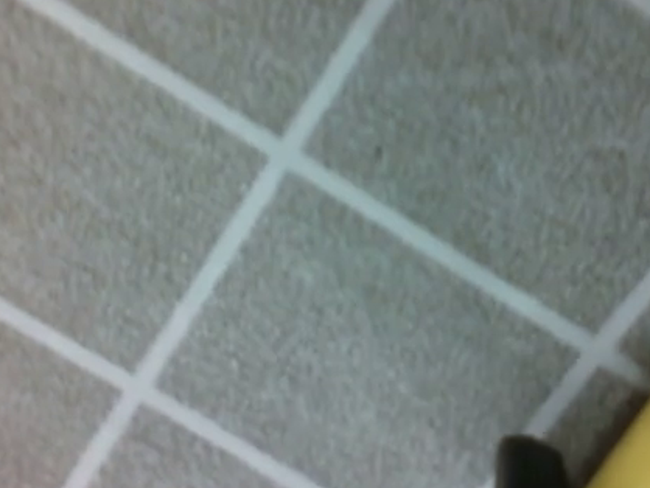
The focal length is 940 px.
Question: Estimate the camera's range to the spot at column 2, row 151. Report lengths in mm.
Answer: Approximately 124mm.

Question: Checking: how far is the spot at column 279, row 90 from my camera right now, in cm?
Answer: Looks like 12cm.

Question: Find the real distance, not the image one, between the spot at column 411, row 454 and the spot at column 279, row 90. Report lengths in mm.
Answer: Approximately 52mm.

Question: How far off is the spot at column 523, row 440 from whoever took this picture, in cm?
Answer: Around 11cm.

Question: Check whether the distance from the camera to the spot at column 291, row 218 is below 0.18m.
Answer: yes

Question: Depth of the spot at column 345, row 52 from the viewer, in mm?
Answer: 117mm from the camera.

